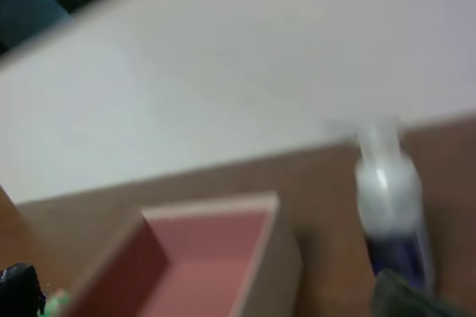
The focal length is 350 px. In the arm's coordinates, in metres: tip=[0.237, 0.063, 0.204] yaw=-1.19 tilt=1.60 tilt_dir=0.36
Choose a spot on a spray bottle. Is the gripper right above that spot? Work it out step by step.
Spray bottle: pixel (393, 214)
Where the gripper would land: below the image
Gap right in the image ≈ 0.101 m
Gap up in the image ≈ 0.143 m
Image right, in the arm's axes = (cos(yaw), sin(yaw)) = (cos(-1.19), sin(-1.19)) = (0.372, -0.928)
Image up, in the arm's axes = (-sin(yaw), cos(yaw)) = (0.928, 0.372)
Move = gap right * image right + gap up * image up = 0.101 * (0.372, -0.928) + 0.143 * (0.928, 0.372) = (0.170, -0.041) m
Target = tip + move = (0.237, 0.063) + (0.170, -0.041) = (0.407, 0.022) m
Distance to move = sqrt(0.170^2 + (-0.041)^2) = 0.175 m
Lined up (within 0.02 m)? 0.175 >= 0.02, so no
